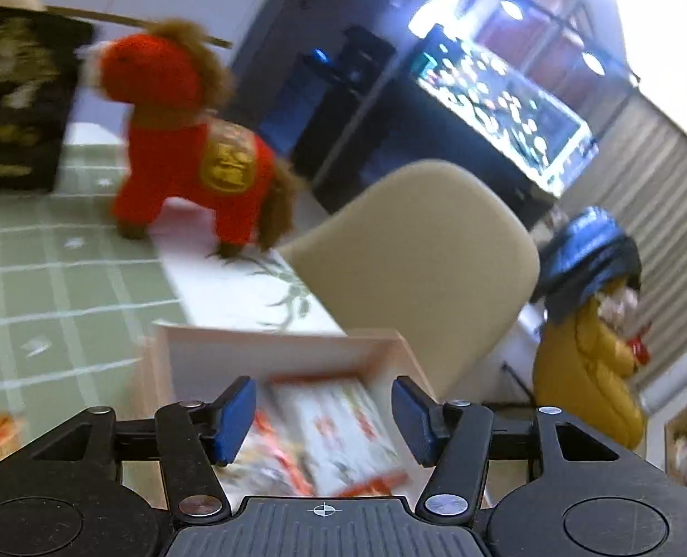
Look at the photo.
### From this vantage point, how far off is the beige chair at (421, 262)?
around 79.3 cm

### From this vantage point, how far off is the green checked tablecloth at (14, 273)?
around 23.4 cm

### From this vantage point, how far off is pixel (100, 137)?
around 40.3 cm

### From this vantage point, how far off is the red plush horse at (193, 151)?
around 32.1 cm

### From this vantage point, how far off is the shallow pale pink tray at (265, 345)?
around 26.0 cm

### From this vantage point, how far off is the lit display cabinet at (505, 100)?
around 174.1 cm

